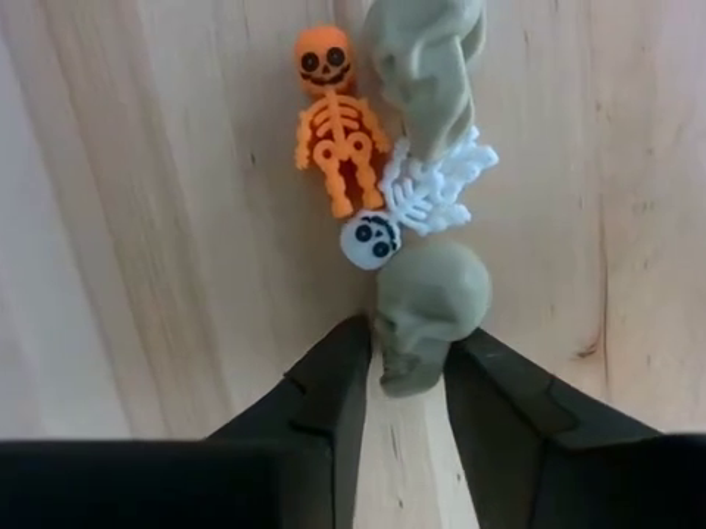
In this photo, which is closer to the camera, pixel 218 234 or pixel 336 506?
pixel 336 506

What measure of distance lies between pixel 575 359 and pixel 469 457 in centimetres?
4.0

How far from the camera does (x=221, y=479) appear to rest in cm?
3.4

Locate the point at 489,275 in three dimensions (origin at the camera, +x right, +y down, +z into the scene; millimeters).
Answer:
(30, 2, 104)

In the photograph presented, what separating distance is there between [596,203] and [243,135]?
0.076 metres

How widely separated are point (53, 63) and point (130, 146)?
21 millimetres

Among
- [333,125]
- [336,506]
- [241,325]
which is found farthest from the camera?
[241,325]

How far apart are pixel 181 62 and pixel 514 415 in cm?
8.8

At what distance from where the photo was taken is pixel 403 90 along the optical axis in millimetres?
80

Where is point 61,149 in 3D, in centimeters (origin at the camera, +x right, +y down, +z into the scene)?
(-6.0, -2.4, 9.8)

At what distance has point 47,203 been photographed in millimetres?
101

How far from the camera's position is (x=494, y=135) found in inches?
3.85

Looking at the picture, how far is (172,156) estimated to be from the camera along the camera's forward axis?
0.324ft

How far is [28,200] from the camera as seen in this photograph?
0.101 meters

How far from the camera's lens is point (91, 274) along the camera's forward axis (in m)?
0.104

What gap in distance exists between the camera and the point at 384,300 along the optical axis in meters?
0.093

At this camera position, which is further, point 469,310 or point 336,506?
point 469,310
